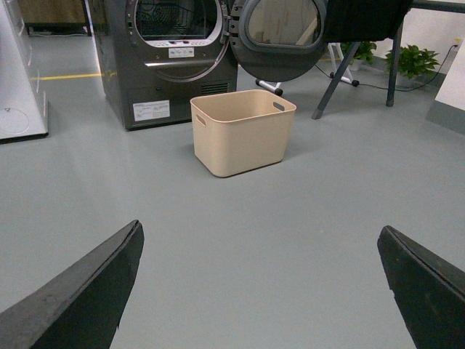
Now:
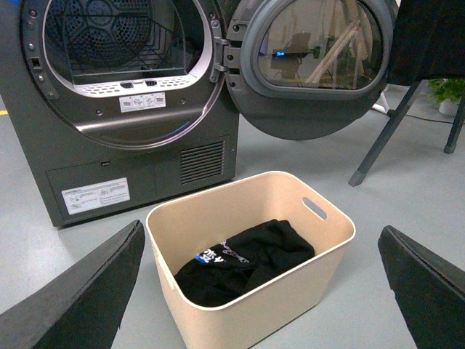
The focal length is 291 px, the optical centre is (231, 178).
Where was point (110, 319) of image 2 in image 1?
on the gripper
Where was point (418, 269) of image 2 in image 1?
on the gripper
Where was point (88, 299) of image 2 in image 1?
on the gripper
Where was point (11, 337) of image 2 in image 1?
on the gripper
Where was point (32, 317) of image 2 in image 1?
on the gripper
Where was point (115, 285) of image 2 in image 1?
on the gripper
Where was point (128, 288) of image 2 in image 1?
on the gripper
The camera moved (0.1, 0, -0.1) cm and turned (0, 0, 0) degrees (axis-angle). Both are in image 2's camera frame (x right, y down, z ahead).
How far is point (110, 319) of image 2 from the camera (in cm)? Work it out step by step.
In image 1: it moves with the camera, so can't triangulate
Depth by eye ≈ 8.1 cm
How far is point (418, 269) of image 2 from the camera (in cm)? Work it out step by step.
In image 1: it moves with the camera, so can't triangulate
Depth by eye ≈ 8.2 cm
